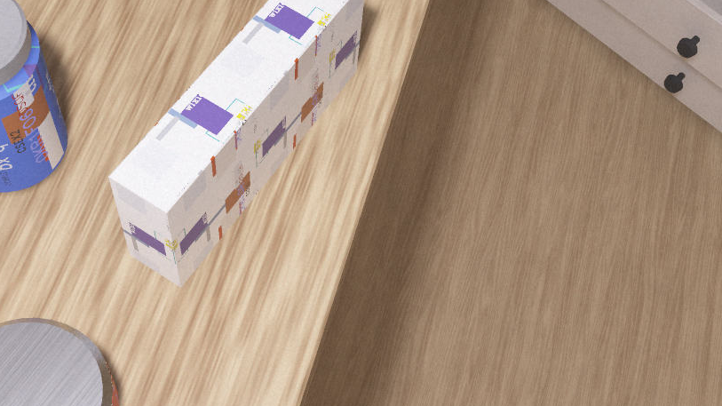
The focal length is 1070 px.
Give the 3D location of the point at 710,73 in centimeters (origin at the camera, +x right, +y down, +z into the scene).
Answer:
(47.1, -17.4, 143.7)

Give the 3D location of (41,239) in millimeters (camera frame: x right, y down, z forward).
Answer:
(-175, 20, 591)

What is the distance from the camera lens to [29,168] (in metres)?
0.585

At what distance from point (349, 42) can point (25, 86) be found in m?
0.183

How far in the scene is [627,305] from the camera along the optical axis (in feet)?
4.629

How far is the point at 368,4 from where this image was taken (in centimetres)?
68.5

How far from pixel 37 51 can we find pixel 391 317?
89.1 centimetres

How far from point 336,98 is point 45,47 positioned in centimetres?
17.9

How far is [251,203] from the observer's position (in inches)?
24.03

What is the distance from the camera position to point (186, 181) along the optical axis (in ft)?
1.689

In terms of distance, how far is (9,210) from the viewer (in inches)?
23.54

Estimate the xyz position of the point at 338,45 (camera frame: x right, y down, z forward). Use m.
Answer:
(-0.012, -0.088, 0.602)

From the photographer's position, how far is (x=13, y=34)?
52.2 centimetres

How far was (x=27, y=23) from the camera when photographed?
0.549 m

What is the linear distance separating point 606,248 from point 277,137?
0.943m

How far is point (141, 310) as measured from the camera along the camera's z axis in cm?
57.4

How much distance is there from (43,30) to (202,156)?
198 millimetres

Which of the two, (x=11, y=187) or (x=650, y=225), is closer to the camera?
(x=11, y=187)

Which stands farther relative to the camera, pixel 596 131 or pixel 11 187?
pixel 596 131

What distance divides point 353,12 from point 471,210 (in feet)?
2.921
